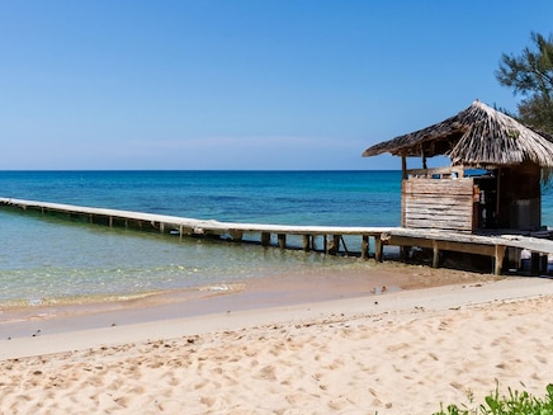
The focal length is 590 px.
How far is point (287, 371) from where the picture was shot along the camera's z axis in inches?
232

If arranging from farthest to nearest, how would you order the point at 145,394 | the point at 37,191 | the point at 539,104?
the point at 37,191
the point at 539,104
the point at 145,394

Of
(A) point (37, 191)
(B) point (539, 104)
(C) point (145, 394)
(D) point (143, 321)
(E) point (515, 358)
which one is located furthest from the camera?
(A) point (37, 191)

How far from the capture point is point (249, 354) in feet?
21.4

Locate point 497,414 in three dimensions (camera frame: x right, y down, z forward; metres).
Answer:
(1.41, 1.32, 3.91)

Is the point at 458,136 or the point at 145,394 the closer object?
the point at 145,394

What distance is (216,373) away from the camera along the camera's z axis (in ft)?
19.1

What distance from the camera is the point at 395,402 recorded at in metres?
4.96

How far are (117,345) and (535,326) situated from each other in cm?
522

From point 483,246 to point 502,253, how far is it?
16.5 inches

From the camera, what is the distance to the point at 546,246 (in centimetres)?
1259

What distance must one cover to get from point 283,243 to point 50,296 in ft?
29.1

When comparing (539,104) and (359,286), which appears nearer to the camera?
(359,286)

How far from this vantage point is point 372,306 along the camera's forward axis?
396 inches

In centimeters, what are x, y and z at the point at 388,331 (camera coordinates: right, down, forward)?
(139, 154, 750)

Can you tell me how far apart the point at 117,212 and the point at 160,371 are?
66.4 feet

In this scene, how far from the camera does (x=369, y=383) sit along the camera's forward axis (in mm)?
5478

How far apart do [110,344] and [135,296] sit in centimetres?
391

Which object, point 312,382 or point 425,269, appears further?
point 425,269

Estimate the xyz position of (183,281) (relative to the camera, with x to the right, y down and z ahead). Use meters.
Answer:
(-2.07, 1.63, 13.06)

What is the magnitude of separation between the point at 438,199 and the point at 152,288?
22.9ft

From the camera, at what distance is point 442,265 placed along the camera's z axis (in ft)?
49.1

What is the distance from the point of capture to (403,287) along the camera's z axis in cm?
1236
